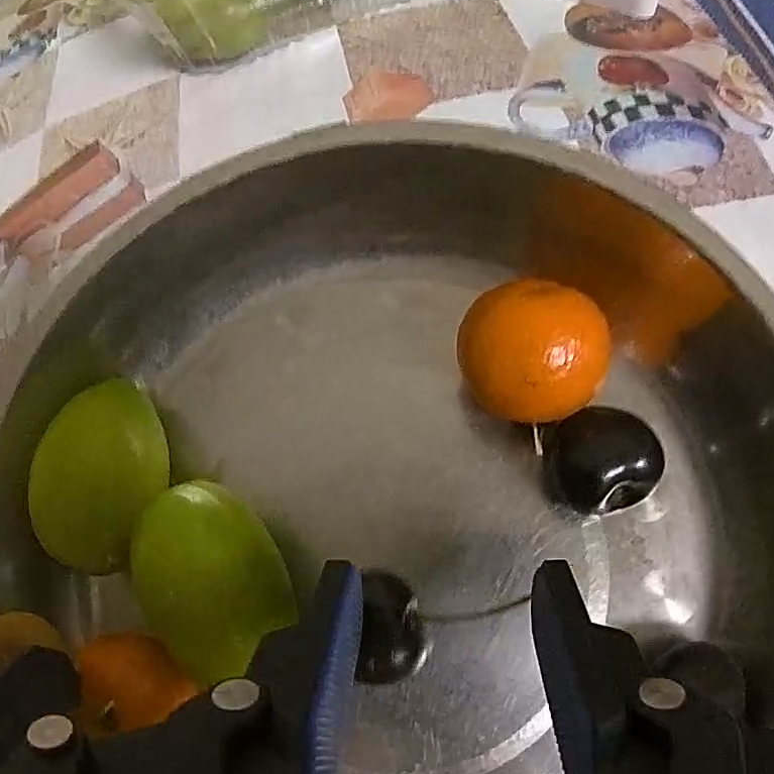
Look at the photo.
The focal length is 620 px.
1. If you read the photo like a line of Hebrew text, does the dark plum come before or after the middle?
Before
2. Would the left arm have the shorter reach to the dark plum, if arms stood at the photo's left and right edges?
No
